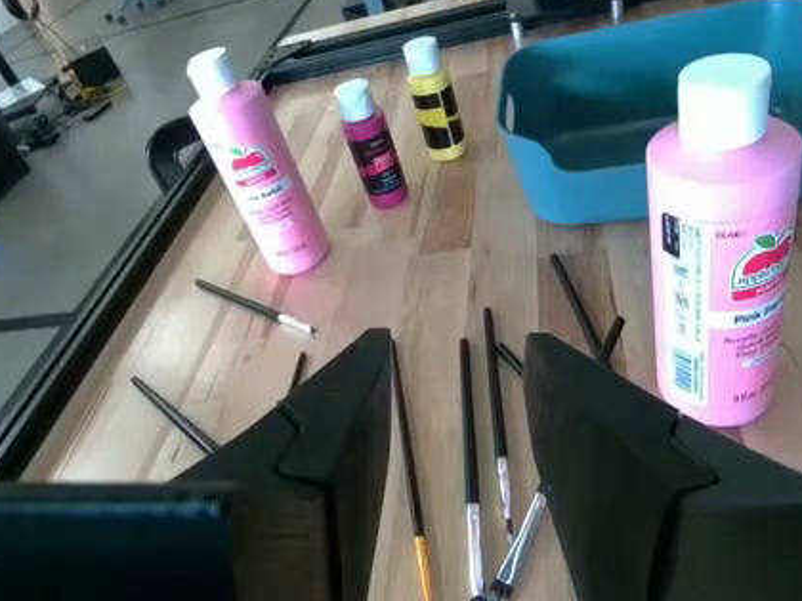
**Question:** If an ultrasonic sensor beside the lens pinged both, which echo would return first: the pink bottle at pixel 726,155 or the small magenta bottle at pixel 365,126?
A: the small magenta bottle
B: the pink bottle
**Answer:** B

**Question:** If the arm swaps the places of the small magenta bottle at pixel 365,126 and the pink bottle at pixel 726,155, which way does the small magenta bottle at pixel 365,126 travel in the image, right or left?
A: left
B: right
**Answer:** B

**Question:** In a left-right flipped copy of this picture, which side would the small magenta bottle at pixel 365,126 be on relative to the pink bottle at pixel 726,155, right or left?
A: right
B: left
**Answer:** A

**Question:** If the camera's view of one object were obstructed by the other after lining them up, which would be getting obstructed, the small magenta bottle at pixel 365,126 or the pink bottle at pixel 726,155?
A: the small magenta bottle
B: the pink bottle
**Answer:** A

